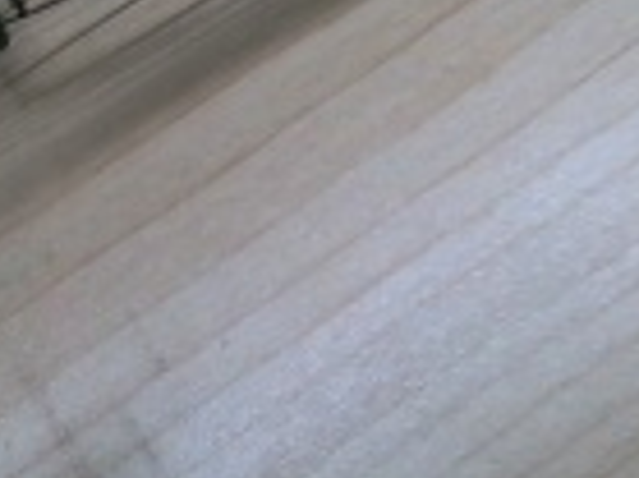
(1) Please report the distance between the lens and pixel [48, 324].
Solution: Its depth is about 138 millimetres.
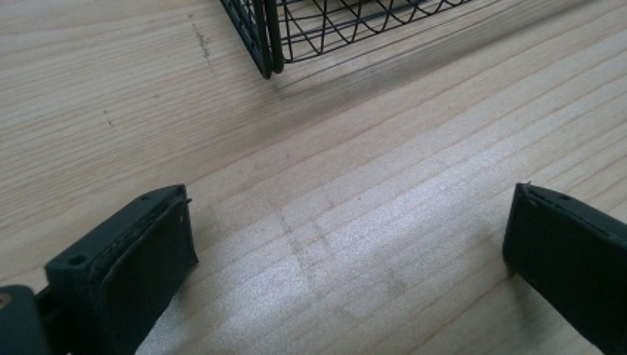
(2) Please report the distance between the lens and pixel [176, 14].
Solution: Its depth is about 148 millimetres.
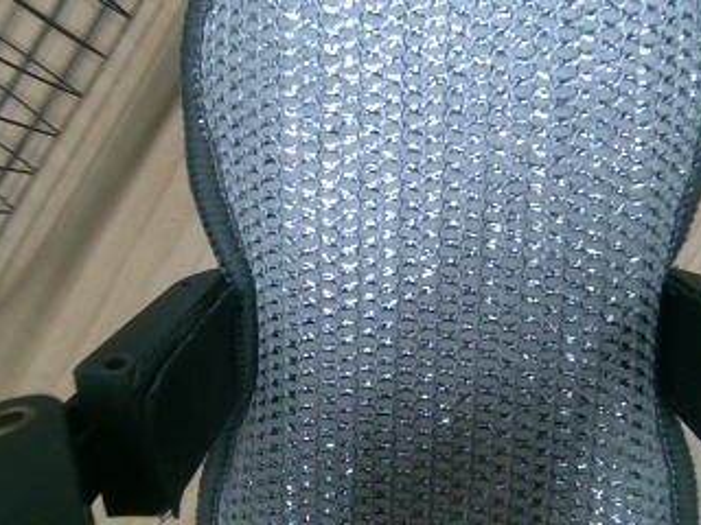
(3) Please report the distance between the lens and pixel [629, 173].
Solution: Its depth is about 71 millimetres.
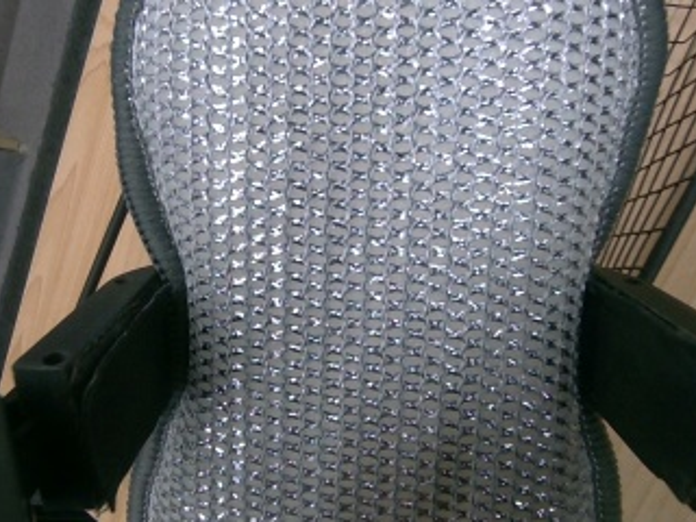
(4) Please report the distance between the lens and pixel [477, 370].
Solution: Its depth is about 81 millimetres.
